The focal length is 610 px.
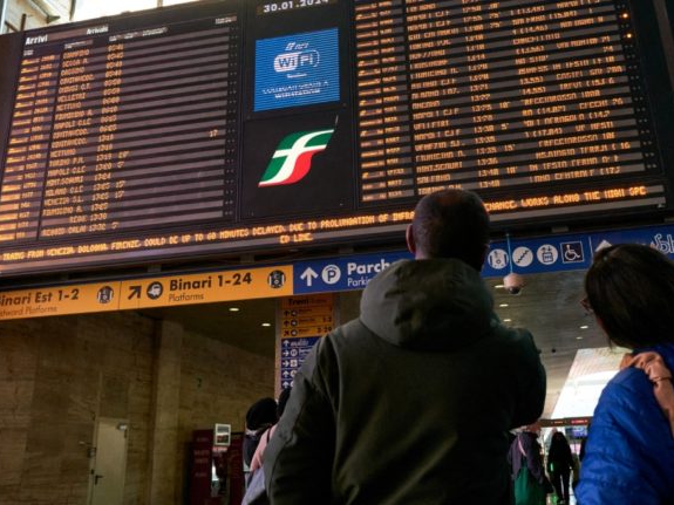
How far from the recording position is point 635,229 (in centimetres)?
520

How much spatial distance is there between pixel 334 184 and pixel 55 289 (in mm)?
3188

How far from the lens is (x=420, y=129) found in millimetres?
5556

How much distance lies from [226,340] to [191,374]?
1.08m

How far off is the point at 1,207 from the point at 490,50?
5.21m

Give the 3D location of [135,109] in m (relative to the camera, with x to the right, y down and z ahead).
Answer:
(-2.10, -1.49, 6.41)

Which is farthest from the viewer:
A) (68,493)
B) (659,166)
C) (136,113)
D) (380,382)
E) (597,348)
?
(597,348)

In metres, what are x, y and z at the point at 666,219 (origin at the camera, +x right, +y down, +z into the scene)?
(2.82, -0.28, 5.15)

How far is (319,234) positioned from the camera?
558cm

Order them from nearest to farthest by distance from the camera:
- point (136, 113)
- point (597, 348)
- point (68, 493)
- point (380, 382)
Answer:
point (380, 382)
point (136, 113)
point (68, 493)
point (597, 348)

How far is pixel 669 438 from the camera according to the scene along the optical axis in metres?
1.14

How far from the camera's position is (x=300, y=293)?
230 inches

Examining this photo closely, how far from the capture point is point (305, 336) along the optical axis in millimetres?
7004

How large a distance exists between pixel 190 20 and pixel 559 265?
460 cm

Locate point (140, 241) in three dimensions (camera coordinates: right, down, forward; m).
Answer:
(-1.90, -0.10, 5.95)

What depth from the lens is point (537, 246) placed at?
5.38 meters

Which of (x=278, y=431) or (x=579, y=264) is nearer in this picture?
(x=278, y=431)

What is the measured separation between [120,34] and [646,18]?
5.37 meters

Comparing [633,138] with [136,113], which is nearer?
[633,138]

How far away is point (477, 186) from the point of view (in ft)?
17.3

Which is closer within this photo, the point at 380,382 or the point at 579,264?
the point at 380,382

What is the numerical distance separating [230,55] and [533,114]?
3.16 metres

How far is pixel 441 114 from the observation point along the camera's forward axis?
554 cm
